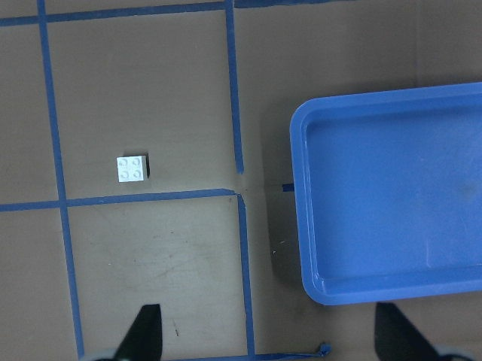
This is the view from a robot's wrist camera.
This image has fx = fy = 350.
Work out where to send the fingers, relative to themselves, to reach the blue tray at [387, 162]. Right: 179 millimetres, then up: 49 millimetres, then forward: 317 millimetres
